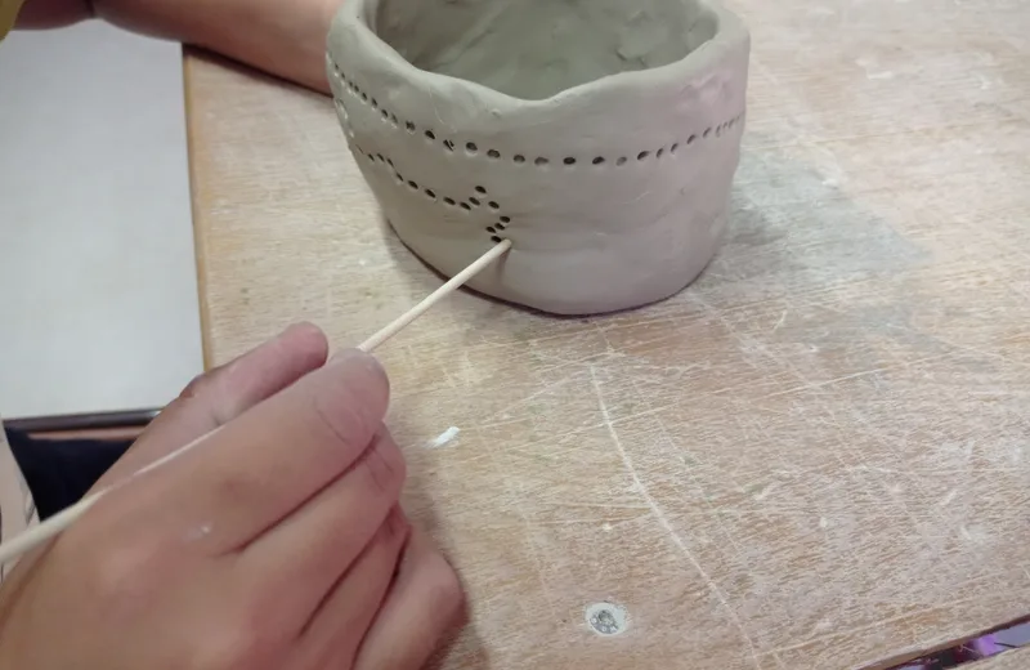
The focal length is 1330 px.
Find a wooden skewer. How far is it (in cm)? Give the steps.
Position in the image: (434, 296)
Edges: (361, 349), (510, 241)
Apparent size = √((510 − 361)² + (349 − 241)²) = 184 px
True size ≈ 4.8 cm
Depth = focal length × true size / apparent size = 1330 × 4.8 / 184 = 34.7 cm
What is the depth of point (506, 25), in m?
0.417
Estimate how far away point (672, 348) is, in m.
0.368
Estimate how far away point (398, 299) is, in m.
0.382
